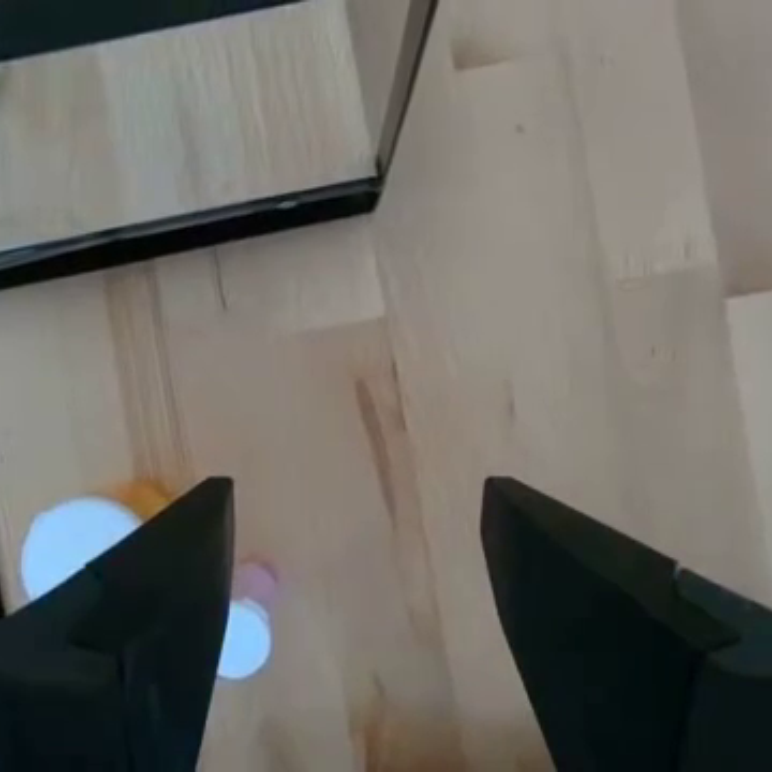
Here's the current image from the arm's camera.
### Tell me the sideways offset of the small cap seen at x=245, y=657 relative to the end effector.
left by 0.034 metres

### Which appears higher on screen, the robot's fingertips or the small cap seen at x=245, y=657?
the robot's fingertips

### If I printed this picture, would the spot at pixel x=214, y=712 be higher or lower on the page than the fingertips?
lower

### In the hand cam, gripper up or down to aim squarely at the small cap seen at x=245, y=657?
down

